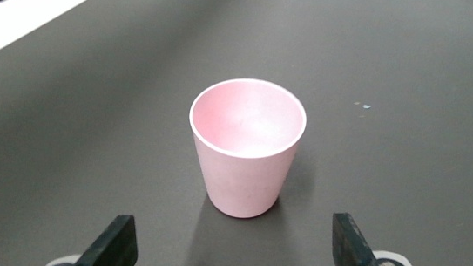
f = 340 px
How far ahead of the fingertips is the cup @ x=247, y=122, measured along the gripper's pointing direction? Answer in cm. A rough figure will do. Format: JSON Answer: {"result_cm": 10}
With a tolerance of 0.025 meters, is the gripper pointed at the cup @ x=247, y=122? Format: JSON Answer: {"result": false}
